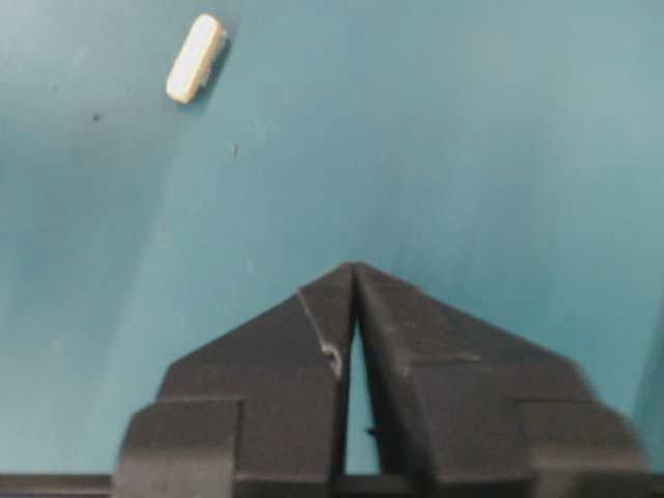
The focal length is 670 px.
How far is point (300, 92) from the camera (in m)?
0.197
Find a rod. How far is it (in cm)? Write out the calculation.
Location: (195, 58)
Edge pixels: (178, 51), (212, 68)
Span in the image = √((212 - 178)² + (68 - 51)²) = 38 px
Physical span ≈ 1.0 cm
Depth = focal length · physical span / span in the image = 670 · 1.0 / 38 = 17.6 cm
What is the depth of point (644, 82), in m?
0.203
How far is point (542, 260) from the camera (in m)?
0.193
